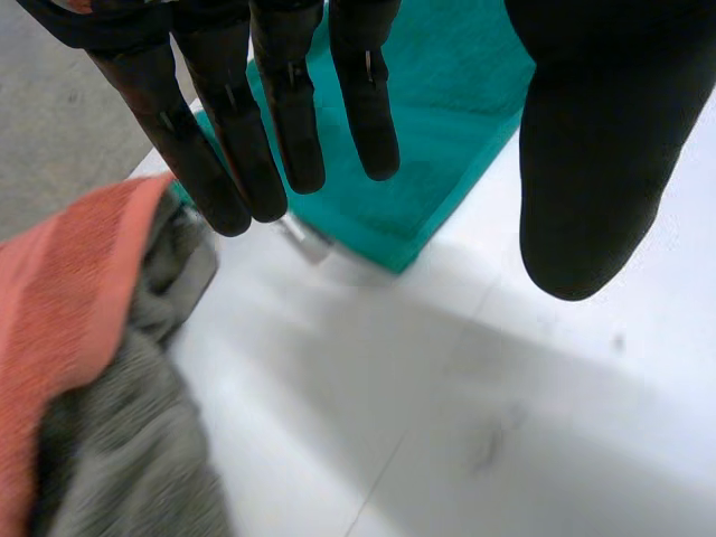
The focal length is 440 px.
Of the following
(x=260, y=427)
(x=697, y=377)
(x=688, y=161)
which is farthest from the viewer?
(x=260, y=427)

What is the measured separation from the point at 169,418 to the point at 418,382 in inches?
4.90

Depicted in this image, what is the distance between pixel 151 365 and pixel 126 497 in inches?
2.41

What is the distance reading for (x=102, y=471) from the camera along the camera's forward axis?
184 millimetres

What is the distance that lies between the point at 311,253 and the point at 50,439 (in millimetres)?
152

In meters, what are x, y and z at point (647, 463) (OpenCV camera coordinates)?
(0.081, 0.054, 0.122)

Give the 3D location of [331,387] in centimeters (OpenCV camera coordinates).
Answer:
(-1.2, 5.1, 19.5)

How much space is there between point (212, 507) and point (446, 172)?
193 mm

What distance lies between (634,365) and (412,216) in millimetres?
122

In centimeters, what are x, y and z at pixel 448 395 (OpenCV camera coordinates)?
(3.3, 4.6, 16.4)

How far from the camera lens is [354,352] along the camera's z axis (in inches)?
7.85

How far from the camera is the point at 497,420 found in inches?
5.89

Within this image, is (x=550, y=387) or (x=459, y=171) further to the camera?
(x=459, y=171)

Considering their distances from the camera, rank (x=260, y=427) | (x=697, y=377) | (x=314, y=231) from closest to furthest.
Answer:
(x=697, y=377)
(x=260, y=427)
(x=314, y=231)

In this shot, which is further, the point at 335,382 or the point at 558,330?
the point at 335,382

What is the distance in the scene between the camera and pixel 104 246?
22.7 cm

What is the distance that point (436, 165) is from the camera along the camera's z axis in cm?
23.8

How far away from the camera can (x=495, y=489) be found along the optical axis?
0.14m

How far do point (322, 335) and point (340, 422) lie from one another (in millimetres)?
47

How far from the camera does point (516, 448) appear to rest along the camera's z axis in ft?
0.47

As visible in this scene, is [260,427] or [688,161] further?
[260,427]

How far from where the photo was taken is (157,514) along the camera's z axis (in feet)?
0.58

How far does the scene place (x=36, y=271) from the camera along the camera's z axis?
0.21m
